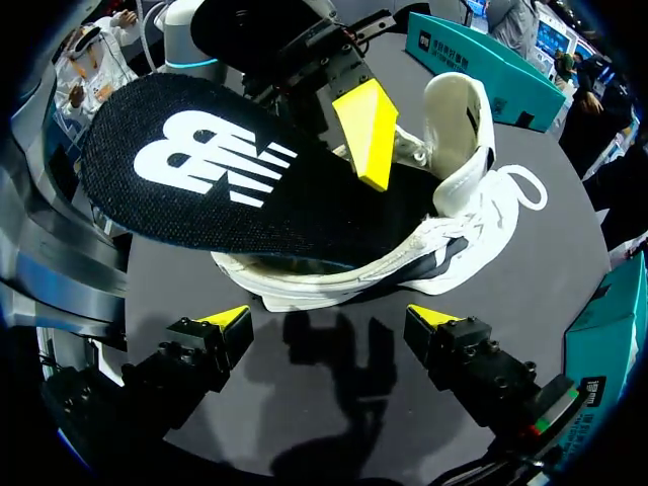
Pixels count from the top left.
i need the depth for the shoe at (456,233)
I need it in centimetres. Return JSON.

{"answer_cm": 10.9}

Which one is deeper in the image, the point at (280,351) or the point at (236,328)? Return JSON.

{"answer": "point at (280,351)"}

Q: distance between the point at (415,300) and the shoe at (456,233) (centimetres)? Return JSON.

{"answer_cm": 9.8}

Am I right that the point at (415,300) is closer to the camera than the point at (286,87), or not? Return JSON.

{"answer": false}

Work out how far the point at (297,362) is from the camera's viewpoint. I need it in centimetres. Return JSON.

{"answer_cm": 16.6}

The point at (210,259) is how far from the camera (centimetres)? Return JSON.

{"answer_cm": 21.1}

